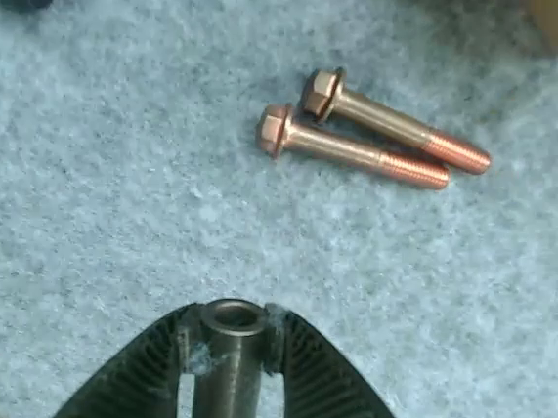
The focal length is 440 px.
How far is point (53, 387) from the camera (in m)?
0.21
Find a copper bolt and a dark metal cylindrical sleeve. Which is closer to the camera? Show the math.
Copper bolt: pixel (326, 97), depth: about 14.9 cm
Dark metal cylindrical sleeve: pixel (227, 392), depth: about 11.3 cm
Compare the depths: 11.3 < 14.9
Closer: dark metal cylindrical sleeve
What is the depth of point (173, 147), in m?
0.17
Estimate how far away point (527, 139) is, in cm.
16.7
